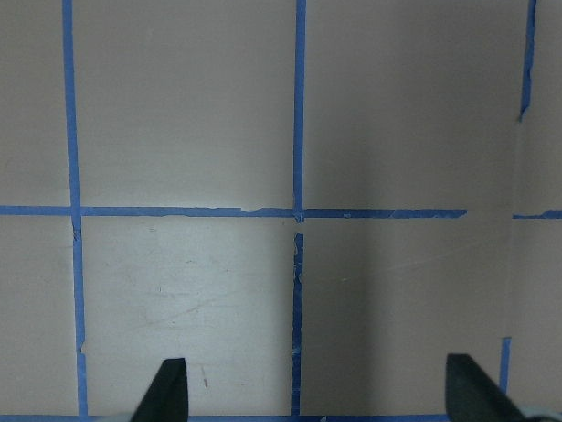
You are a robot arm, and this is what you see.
> At what distance from the camera does the surface at x=92, y=116 appear?
Looks like 17.7 inches.
> How far into the scene is the surface at x=426, y=308, counting from the camera?
Somewhere near 18.9 inches.
> The surface at x=290, y=305 is less than 28 inches from camera, true? (Y/N)
Y
> please estimate depth for the surface at x=443, y=273
18.7 inches.
> So how far away from us is the surface at x=329, y=382 in this picture?
I'd say 19.1 inches.
> Work out how far the surface at x=545, y=83 is from the camera's viewpoint.
18.0 inches or so.
